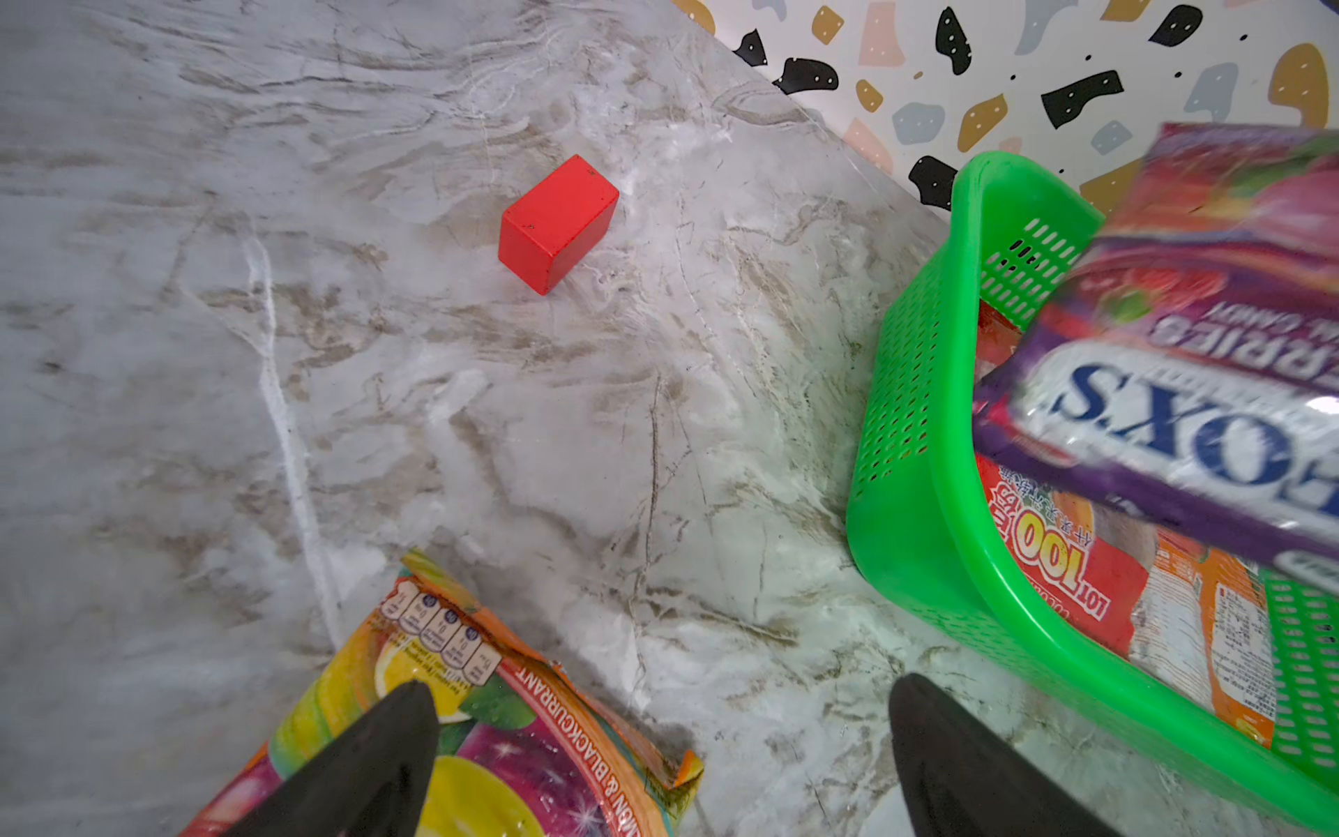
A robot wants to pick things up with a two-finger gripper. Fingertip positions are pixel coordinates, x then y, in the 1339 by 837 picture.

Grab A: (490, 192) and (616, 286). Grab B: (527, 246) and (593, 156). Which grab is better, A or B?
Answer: A

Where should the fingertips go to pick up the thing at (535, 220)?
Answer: [[507, 190], [605, 286]]

